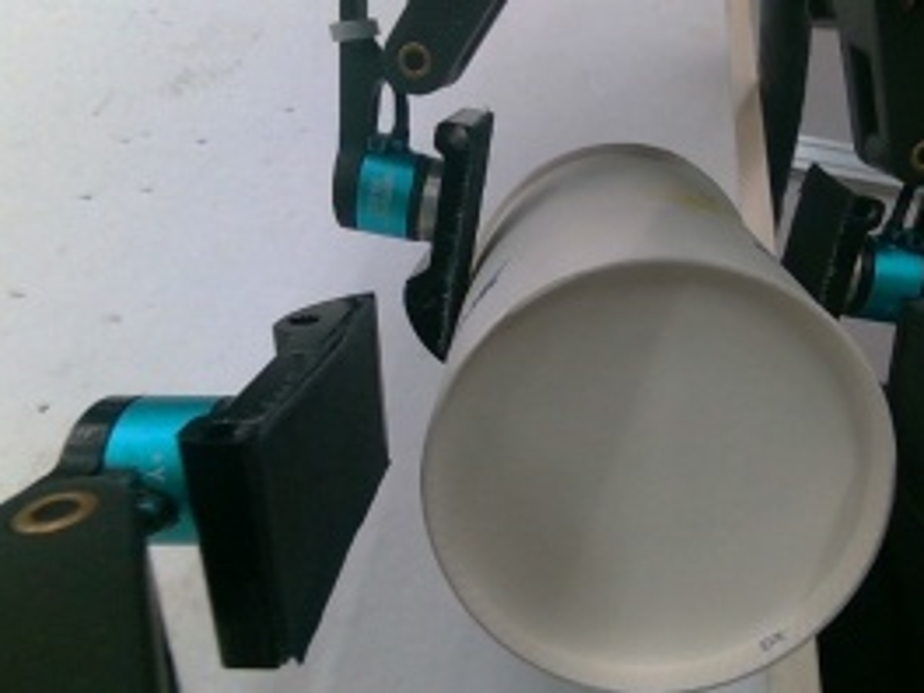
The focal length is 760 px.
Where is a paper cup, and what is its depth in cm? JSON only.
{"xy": [656, 453], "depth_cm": 7.4}
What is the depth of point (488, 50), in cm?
31.6
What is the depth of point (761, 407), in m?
0.073
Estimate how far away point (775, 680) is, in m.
0.179
